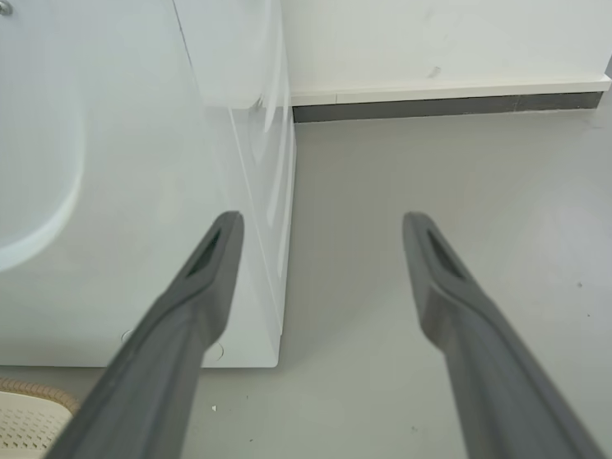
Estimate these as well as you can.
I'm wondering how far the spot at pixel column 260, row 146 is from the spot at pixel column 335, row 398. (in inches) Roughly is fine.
13 inches
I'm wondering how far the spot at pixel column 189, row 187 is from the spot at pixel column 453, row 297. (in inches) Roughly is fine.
10 inches
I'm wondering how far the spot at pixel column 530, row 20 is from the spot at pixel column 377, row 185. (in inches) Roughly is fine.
17 inches
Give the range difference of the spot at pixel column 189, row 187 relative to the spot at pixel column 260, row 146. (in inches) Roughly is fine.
-5 inches
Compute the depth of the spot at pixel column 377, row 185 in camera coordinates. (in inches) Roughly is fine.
30 inches
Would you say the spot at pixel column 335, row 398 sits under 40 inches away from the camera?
Yes
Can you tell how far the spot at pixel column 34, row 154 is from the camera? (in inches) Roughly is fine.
12 inches
